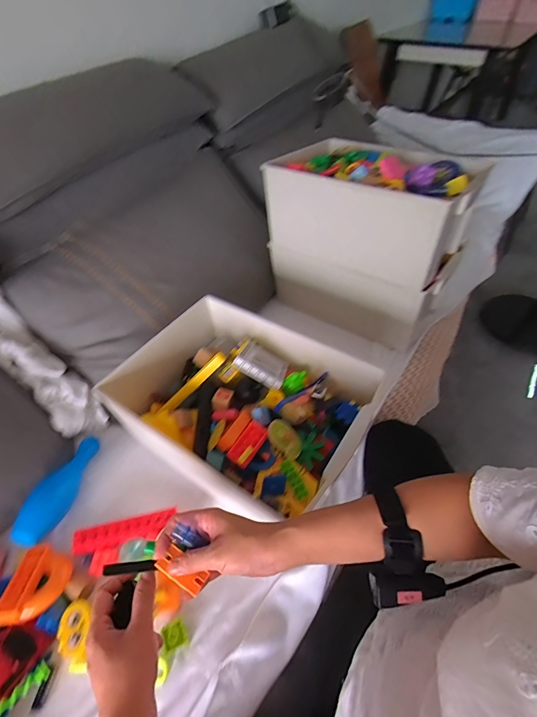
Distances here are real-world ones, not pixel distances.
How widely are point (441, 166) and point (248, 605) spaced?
0.91 m

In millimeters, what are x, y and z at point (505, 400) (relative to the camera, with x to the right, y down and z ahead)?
(910, 161, 1354)

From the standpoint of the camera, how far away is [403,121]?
1430 mm

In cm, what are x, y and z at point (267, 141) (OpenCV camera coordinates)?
(-0.4, -64.9, 105.8)

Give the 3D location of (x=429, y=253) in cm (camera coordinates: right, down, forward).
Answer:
(29.8, -19.4, 65.3)

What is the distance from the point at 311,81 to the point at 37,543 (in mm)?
1480

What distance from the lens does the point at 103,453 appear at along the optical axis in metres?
0.69

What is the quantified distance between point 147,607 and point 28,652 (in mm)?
260

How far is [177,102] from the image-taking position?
857 millimetres

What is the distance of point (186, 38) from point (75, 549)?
1.71 meters

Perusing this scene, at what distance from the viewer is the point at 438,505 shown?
14.07 inches

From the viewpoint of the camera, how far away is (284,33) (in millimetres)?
1179

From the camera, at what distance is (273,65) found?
125.6cm

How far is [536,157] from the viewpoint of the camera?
1.23m

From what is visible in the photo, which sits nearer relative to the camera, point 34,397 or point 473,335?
point 34,397

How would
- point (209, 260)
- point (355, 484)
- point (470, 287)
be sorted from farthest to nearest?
point (470, 287) → point (209, 260) → point (355, 484)

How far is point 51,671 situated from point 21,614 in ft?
0.27

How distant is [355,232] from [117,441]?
62.7 cm

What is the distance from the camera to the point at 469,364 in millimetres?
1416

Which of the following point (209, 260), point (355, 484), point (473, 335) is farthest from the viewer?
point (473, 335)

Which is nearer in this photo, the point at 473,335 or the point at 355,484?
the point at 355,484

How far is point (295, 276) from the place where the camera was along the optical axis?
88.8cm

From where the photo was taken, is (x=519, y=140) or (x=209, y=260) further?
(x=519, y=140)
